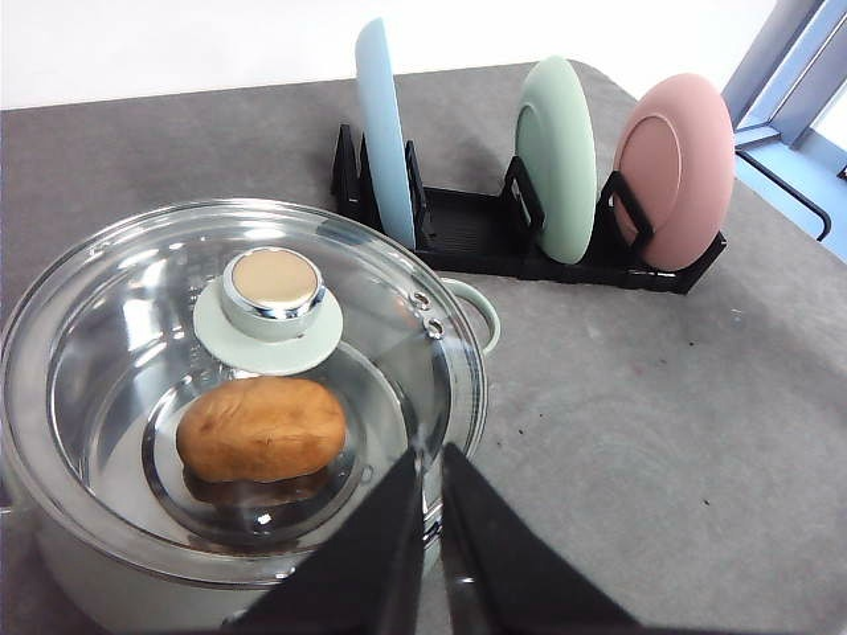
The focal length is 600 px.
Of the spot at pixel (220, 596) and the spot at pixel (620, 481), the spot at pixel (220, 596) is higher.
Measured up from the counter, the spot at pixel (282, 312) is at 191 mm.
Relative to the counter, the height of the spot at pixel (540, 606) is 340 mm.
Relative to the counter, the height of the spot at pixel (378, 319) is 95 mm.
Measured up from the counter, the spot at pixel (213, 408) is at 94 mm.
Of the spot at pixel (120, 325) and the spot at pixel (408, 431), the spot at pixel (408, 431) is lower.
